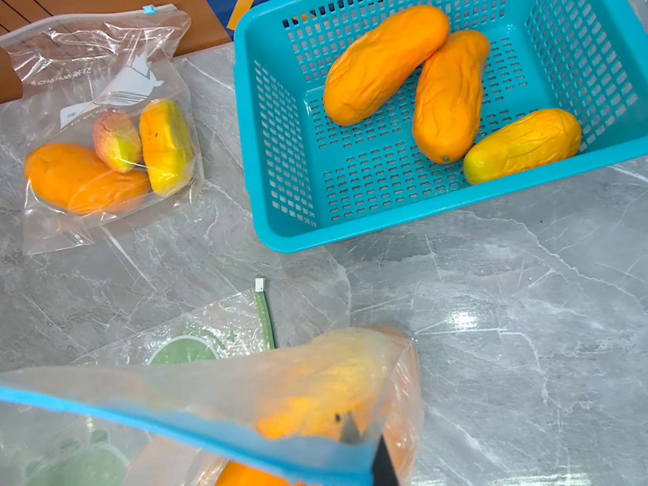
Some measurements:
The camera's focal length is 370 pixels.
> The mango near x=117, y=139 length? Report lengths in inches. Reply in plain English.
Lengthwise, the mango near x=117, y=139 comes in at around 2.9 in.
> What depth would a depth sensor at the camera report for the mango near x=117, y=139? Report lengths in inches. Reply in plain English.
The z-distance from the camera to the mango near x=117, y=139 is 16.8 in.
